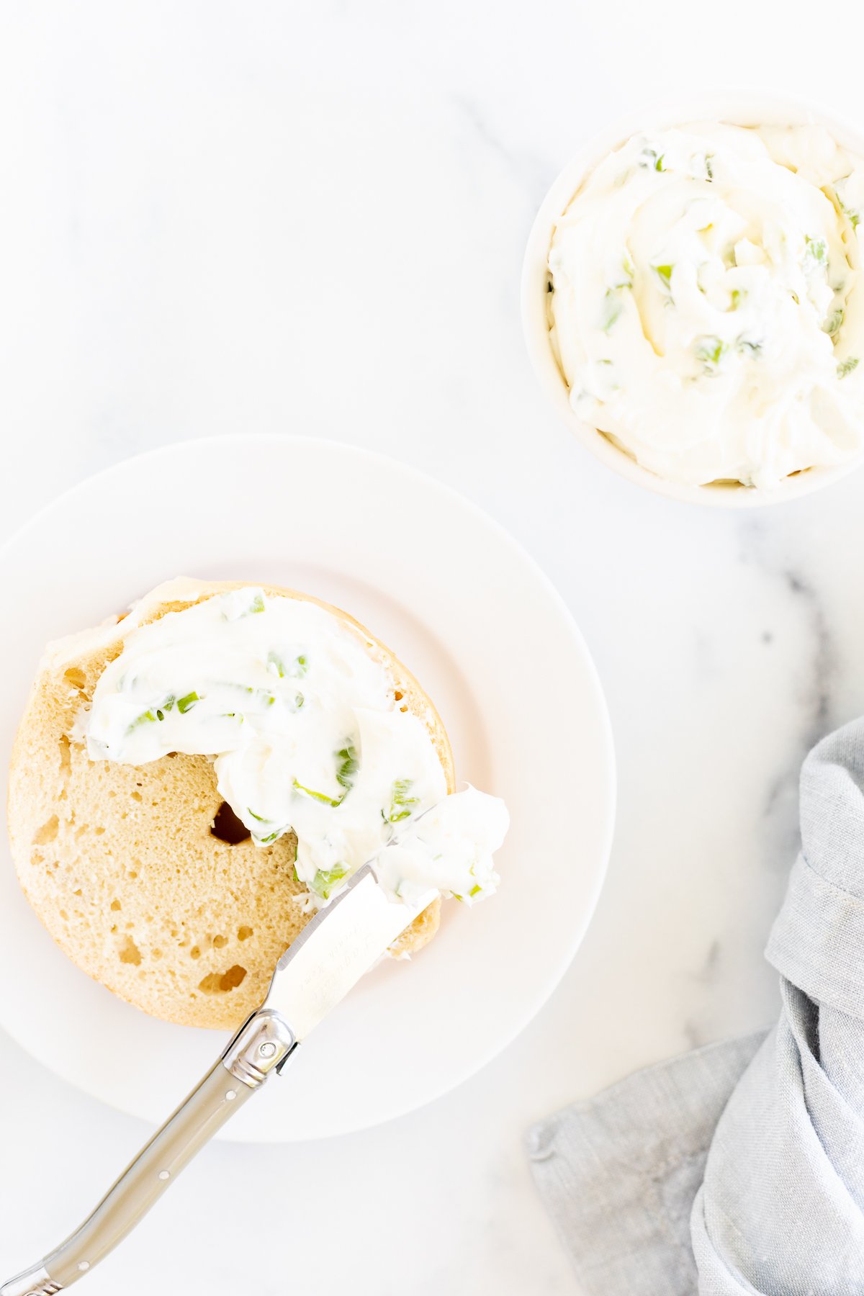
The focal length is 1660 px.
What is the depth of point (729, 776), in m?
0.445
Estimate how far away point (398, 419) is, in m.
0.433
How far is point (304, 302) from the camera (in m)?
0.431
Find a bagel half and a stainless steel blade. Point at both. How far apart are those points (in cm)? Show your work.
Bagel half: pixel (160, 842), depth ~ 40.4 cm
Stainless steel blade: pixel (337, 950), depth ~ 38.4 cm
Difference across the image ~ 4.9 cm
Depth difference = 40.4 - 38.4 = 2.0 cm
Distance = sqrt(difference across the image**2 + depth difference**2) = sqrt(4.9**2 + 2.0**2) = 5.3 cm
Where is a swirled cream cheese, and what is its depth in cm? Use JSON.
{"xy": [297, 743], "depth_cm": 37.6}
